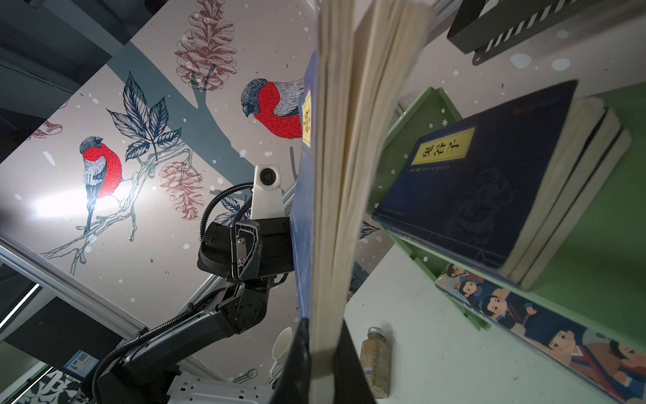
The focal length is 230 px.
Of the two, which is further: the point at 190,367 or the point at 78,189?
the point at 190,367

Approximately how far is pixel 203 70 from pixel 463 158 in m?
0.71

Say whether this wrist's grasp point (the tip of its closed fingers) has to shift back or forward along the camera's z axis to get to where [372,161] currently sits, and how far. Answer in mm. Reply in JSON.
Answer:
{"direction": "back", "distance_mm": 34}

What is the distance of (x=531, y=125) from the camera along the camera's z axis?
16.7cm

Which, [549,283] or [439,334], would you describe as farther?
[439,334]

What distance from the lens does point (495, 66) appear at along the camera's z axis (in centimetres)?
48.6

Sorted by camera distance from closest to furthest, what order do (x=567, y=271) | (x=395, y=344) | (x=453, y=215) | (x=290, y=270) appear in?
(x=567, y=271)
(x=453, y=215)
(x=290, y=270)
(x=395, y=344)

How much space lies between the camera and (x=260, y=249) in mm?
235

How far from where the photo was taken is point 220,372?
2.422 ft

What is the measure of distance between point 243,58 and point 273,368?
837 mm

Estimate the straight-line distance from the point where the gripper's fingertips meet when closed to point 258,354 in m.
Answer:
0.83

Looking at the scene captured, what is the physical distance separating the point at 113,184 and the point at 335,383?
0.81 meters

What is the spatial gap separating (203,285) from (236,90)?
0.56 metres

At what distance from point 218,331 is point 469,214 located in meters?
0.39

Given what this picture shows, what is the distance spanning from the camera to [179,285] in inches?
27.11

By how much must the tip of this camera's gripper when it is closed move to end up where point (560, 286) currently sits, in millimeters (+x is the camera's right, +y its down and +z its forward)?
(147, 0, 45)

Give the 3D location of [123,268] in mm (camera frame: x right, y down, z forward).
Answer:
(-568, 187, 651)

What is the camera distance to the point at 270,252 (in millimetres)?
289

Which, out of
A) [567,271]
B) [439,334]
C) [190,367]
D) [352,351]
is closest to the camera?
[352,351]

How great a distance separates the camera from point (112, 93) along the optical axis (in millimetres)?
607

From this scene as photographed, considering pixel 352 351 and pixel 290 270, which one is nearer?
pixel 352 351

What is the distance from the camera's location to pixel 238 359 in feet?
2.45

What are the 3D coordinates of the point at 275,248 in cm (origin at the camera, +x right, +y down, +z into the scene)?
(-5.9, 6.1, 29.3)

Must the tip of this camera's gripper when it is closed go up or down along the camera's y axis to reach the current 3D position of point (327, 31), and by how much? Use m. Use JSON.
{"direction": "up", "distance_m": 0.086}

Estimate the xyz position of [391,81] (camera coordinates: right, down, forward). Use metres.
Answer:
(0.017, -0.027, 0.056)

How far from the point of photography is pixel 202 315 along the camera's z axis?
1.218ft

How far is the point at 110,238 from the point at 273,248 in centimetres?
63.6
